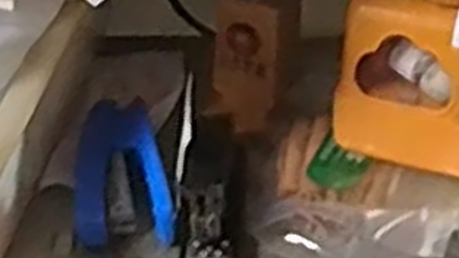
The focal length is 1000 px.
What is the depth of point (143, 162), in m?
0.610
